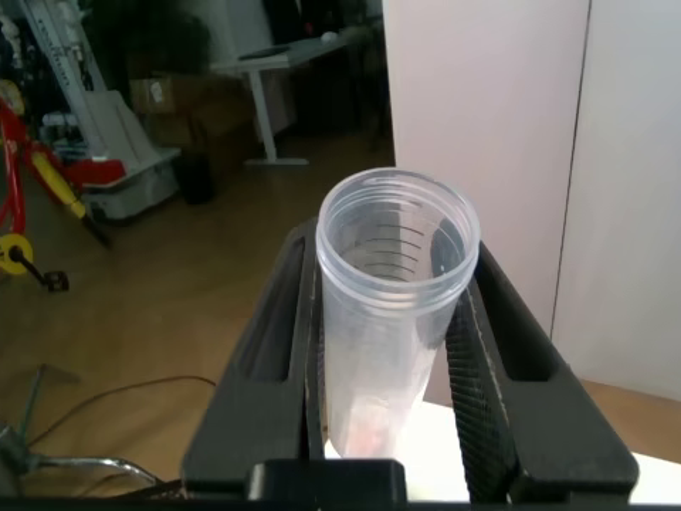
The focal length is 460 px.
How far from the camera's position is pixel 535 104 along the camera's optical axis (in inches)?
36.24

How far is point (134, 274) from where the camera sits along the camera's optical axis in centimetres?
231.5

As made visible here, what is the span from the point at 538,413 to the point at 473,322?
2.3cm

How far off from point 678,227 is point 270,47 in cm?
303.6

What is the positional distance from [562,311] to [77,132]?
2.796m

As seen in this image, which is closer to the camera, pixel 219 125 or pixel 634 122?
pixel 634 122

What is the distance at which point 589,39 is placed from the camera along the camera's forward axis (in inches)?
34.67

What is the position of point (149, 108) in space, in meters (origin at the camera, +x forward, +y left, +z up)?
(2.866, 1.204, 0.927)

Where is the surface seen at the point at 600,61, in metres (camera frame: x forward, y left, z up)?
(0.890, -0.507, 0.378)

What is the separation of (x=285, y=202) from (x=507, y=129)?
6.315ft

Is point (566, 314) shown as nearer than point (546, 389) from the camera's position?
No

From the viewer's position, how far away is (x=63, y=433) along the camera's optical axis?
150.4 centimetres

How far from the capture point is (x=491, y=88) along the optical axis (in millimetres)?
879

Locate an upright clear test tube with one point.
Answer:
(386,327)

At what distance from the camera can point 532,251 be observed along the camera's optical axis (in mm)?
1116

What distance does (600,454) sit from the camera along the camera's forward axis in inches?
2.59

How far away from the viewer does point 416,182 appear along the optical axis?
106 mm
